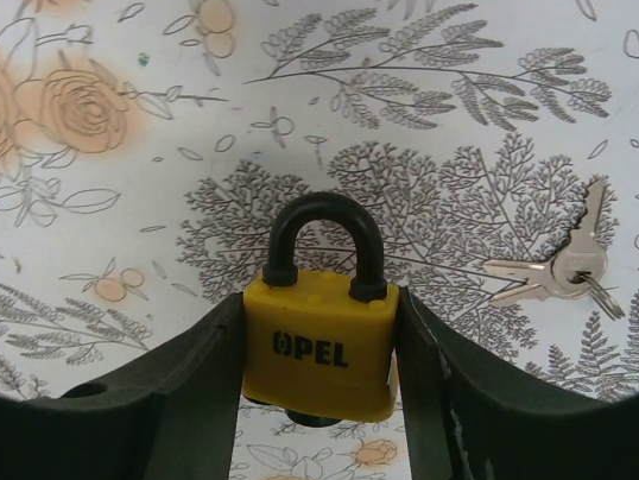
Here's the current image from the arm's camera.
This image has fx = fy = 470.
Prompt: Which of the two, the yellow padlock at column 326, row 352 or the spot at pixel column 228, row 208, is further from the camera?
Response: spot at pixel column 228, row 208

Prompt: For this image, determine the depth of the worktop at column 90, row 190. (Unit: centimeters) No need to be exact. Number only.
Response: 16

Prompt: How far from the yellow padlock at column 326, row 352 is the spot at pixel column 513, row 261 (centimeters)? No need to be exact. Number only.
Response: 8

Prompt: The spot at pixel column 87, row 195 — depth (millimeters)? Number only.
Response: 160

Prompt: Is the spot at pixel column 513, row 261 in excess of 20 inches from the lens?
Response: no

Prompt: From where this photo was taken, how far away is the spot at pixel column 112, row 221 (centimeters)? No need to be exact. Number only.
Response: 16

